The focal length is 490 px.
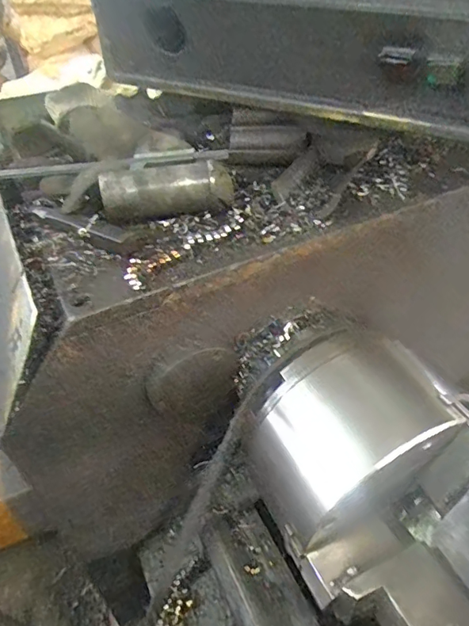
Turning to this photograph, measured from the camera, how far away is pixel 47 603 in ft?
3.99

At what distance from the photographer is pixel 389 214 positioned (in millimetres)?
475

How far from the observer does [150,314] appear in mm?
414

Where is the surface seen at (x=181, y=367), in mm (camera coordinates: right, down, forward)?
(-48, 50, 446)

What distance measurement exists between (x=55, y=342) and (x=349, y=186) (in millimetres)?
322

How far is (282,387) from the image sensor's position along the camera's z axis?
0.43 meters

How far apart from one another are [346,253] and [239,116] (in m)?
0.25

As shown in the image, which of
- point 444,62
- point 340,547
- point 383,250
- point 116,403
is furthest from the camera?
point 383,250

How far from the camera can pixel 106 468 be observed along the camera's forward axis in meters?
0.51

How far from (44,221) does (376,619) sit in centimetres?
50.6

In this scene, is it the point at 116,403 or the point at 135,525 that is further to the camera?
the point at 135,525

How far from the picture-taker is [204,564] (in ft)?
2.00

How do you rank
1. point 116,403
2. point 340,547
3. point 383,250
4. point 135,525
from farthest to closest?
1. point 135,525
2. point 383,250
3. point 116,403
4. point 340,547

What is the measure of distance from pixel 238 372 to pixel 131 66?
0.33m

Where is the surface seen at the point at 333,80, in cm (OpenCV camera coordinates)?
(9.2, -21.5, 45.1)

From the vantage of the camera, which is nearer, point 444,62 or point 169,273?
point 444,62

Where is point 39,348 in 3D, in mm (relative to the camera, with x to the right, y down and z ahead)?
(-161, 29, 402)

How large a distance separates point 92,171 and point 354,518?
385 millimetres

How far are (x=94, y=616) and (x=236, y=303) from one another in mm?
1141

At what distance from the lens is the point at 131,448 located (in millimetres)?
506

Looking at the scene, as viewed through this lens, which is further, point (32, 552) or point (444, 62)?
point (32, 552)

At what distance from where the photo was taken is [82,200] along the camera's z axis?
18.11 inches

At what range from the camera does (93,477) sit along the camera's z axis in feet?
1.68
